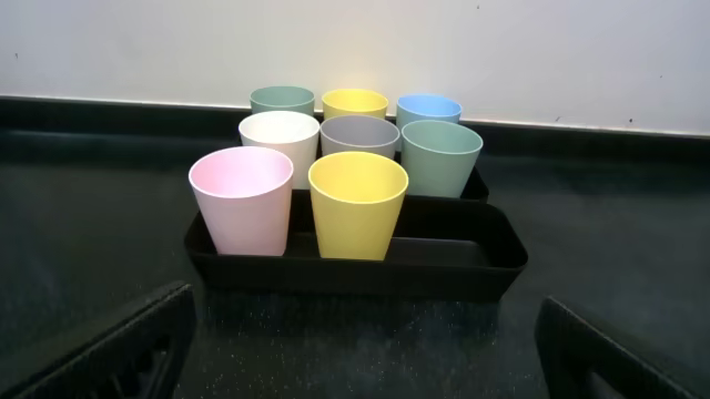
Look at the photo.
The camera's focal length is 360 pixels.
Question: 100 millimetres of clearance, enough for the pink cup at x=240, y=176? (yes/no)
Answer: yes

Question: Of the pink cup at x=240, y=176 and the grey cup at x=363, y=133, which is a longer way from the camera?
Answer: I think the grey cup.

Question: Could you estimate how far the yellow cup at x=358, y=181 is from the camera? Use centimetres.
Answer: Roughly 30.8 centimetres.

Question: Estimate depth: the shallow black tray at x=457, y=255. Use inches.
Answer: That's 13.3 inches.

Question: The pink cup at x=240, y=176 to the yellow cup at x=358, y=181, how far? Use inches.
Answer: I'd say 3.9 inches.

